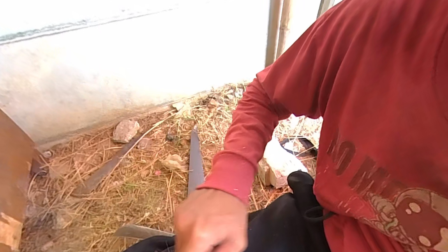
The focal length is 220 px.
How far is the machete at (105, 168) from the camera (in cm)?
85.3
